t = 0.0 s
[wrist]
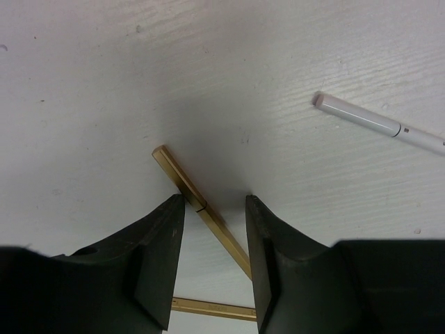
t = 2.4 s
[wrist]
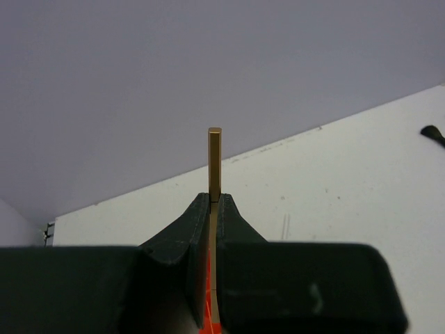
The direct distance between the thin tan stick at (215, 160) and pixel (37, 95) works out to 43.3 cm.
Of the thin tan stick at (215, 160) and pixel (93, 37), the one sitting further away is pixel (93, 37).
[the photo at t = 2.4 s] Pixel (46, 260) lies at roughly 3.3 cm from the camera.
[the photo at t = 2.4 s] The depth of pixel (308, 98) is 61.9 cm.
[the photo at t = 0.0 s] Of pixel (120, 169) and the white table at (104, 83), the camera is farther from pixel (120, 169).
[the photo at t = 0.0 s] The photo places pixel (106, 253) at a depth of 6.9 cm.
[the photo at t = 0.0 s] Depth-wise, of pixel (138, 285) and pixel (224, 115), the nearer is pixel (138, 285).
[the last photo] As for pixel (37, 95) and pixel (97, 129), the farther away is pixel (97, 129).
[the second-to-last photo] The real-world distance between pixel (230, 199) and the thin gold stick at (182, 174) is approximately 3.1 cm.
